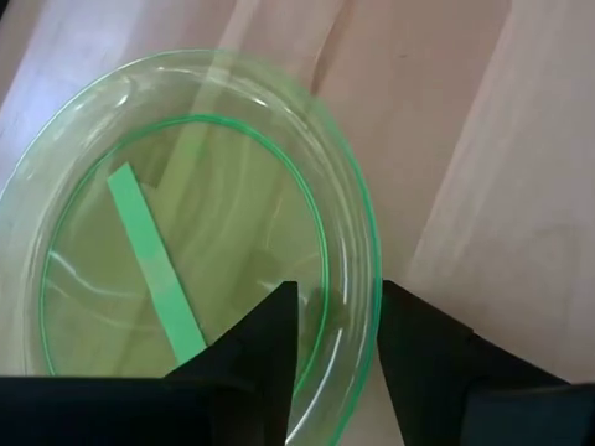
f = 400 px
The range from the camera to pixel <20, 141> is 192 millimetres.
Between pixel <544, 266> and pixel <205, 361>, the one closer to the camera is pixel <205, 361>.
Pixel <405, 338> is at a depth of 80 millimetres.
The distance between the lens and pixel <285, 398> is 78 millimetres.
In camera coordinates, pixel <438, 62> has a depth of 123 millimetres.
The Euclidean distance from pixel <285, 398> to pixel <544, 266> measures 74 millimetres.
